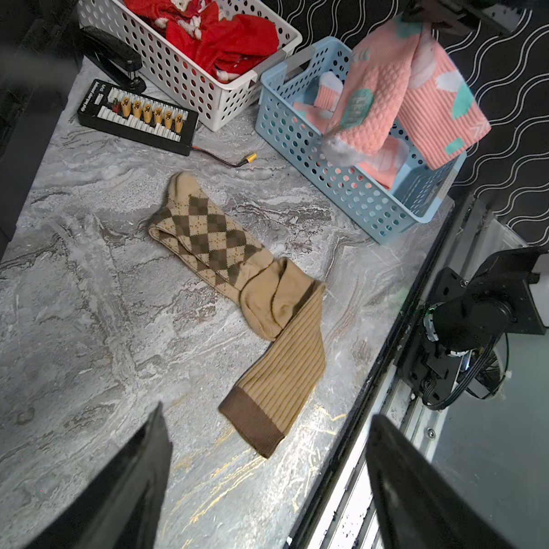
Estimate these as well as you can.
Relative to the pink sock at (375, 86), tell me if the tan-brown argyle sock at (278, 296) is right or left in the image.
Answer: left
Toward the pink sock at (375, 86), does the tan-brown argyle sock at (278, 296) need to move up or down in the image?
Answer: up
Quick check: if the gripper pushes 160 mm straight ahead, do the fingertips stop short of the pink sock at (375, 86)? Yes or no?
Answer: Yes
